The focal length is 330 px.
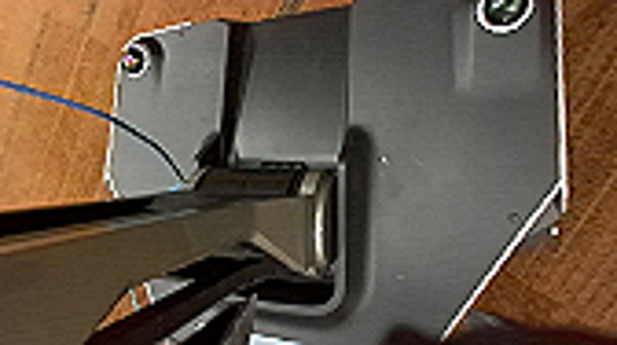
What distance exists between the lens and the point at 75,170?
1033 millimetres

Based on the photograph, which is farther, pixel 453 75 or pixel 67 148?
pixel 67 148

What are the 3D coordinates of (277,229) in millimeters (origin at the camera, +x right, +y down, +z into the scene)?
(-28, 52, 306)

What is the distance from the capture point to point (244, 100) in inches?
20.22

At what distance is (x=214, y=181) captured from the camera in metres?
0.370

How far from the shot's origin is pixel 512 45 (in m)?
0.366

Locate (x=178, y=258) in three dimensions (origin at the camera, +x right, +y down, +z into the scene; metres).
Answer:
(-0.072, 0.048, 0.185)

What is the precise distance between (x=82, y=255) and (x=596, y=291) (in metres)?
0.746

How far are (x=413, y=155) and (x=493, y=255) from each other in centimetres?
13.8

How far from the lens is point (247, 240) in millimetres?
268

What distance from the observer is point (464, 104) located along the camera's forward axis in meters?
0.381

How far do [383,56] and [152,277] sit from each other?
1.184ft

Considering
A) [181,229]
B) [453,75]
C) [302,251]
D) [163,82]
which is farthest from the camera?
[163,82]

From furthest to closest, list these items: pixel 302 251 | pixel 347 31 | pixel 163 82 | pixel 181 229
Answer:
pixel 163 82 → pixel 347 31 → pixel 302 251 → pixel 181 229

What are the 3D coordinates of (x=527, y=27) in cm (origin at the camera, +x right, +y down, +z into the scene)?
(24.0, -15.9, 36.2)

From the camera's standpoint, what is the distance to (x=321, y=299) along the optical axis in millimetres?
404

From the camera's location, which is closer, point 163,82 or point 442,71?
point 442,71

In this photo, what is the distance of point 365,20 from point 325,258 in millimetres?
302

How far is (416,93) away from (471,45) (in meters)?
0.079

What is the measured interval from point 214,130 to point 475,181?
0.356 m

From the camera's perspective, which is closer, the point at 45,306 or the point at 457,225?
the point at 45,306

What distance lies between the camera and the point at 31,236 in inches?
5.21

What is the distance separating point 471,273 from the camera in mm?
367
